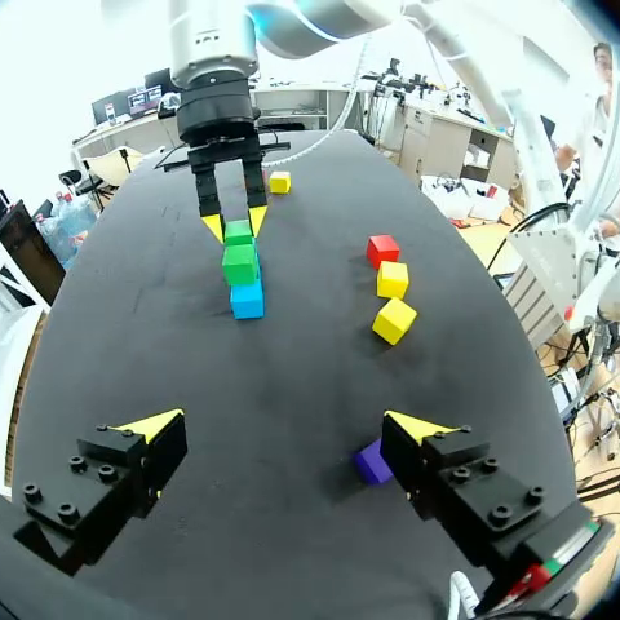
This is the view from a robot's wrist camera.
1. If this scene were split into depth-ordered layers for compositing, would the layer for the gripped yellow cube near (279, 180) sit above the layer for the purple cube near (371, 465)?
no
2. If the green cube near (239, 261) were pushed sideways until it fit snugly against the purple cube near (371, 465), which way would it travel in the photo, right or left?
right
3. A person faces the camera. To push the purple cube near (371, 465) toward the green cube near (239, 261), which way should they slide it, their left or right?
right
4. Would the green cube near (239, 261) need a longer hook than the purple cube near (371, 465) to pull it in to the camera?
yes
